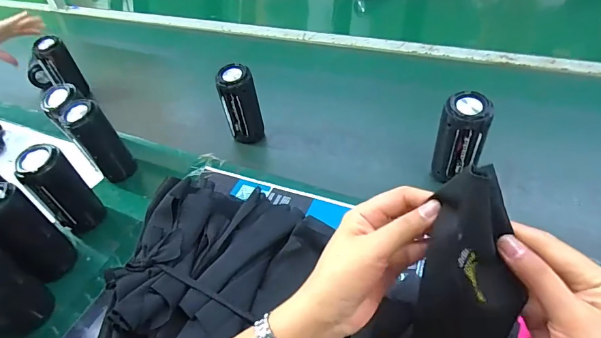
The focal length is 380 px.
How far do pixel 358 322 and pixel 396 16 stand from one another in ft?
3.641

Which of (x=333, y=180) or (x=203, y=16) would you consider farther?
(x=203, y=16)

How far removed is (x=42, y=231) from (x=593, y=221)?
74.7cm

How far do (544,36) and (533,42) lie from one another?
0.121 ft

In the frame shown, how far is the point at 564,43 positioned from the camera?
1.349m

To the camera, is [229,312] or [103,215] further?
[103,215]

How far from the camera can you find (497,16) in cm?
142.6

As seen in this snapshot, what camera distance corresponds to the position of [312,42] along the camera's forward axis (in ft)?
3.152

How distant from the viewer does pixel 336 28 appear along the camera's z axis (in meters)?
1.320

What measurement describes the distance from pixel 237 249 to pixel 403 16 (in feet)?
3.377

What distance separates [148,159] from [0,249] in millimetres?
275

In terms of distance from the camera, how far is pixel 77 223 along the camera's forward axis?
578 mm

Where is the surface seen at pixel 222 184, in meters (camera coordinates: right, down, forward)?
(-0.127, 0.025, 0.617)

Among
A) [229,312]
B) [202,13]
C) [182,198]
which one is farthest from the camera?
[202,13]

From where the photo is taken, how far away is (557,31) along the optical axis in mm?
1350

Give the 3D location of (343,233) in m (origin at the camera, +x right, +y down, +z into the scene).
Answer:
(0.034, 0.052, 0.313)

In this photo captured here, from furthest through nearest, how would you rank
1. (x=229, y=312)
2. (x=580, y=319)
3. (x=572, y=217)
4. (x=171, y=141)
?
(x=171, y=141) > (x=572, y=217) > (x=229, y=312) > (x=580, y=319)

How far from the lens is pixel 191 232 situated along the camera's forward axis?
45.1 cm

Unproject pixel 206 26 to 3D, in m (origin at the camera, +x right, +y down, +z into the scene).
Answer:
(-0.264, -0.400, 1.053)

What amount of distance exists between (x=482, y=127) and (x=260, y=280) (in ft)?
1.151

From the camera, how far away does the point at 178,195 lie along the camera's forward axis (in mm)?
462

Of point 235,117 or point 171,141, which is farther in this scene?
point 171,141

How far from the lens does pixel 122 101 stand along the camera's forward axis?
90.6cm
